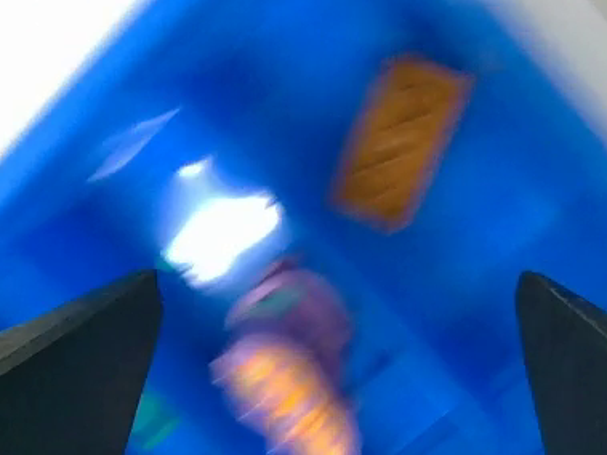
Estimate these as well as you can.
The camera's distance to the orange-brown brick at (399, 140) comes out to 242 millimetres.
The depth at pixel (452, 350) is 271 millimetres.
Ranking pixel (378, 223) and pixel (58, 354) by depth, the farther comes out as pixel (378, 223).
